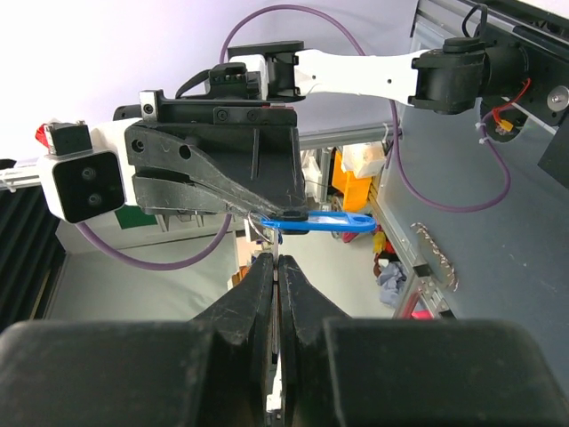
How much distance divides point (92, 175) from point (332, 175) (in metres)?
1.329

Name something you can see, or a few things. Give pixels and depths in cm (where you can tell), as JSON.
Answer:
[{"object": "blue tag", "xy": [324, 223], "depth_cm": 14.9}, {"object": "thin silver key", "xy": [276, 249]}, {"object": "ring", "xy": [255, 228]}]

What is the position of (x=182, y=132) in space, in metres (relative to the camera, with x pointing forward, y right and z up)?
(0.209, -0.060, 0.048)

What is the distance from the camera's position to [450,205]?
66.9 cm

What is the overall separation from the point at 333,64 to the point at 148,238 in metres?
2.839

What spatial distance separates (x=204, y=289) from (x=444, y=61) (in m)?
2.734

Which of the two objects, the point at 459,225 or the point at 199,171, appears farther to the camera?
the point at 459,225

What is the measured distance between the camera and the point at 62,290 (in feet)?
9.502

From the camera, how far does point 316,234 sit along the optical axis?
2.959 metres

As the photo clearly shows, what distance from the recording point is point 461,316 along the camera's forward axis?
26.90 inches

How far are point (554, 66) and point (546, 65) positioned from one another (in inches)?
0.40

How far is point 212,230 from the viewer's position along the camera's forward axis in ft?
10.276

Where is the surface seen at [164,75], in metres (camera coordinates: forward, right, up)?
(0.663, -0.224, 0.261)

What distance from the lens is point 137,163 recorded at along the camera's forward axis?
0.212 m

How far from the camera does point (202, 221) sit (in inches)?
120.82

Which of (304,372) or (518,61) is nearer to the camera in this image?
(304,372)

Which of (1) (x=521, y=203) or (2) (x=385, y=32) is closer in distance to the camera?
(1) (x=521, y=203)

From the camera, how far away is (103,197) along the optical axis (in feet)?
0.769
